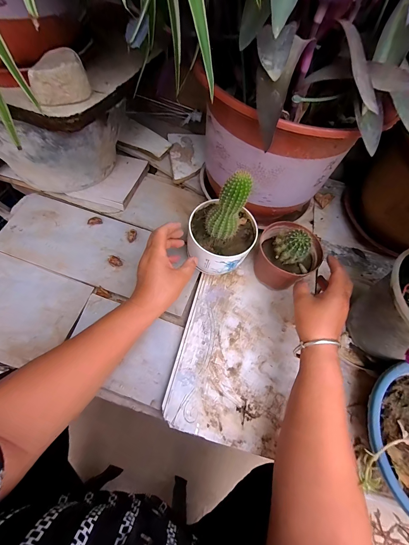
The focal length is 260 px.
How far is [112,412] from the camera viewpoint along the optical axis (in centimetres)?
70.4

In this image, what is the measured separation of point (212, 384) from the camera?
1.257 feet

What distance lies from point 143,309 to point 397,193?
0.47 m

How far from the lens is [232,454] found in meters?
0.67

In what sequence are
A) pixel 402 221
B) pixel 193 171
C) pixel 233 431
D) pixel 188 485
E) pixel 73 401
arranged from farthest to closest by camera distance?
pixel 188 485 > pixel 193 171 > pixel 402 221 > pixel 233 431 > pixel 73 401

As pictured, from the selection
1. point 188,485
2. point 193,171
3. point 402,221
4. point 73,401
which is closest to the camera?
point 73,401

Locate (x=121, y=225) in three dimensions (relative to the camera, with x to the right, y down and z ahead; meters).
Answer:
(-0.161, -0.090, 0.501)

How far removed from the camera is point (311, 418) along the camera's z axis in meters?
0.28

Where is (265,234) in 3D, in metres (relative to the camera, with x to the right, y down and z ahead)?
(0.106, -0.066, 0.448)

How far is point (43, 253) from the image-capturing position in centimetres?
47.4

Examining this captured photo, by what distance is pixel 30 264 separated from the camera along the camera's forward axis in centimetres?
46.5

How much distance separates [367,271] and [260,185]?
0.29 metres

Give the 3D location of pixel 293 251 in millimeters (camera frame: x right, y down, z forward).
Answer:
(133, -31, 388)

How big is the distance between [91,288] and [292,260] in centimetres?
34.1

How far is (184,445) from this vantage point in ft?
2.23

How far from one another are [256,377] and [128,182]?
1.458ft

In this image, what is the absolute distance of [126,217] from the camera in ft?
1.69

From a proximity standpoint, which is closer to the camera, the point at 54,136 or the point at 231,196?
the point at 231,196

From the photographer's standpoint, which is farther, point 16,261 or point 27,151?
point 16,261

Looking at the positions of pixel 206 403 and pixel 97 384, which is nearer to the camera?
pixel 97 384

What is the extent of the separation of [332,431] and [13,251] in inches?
22.04

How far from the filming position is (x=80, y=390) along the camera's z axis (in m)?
0.29

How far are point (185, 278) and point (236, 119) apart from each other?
0.745ft
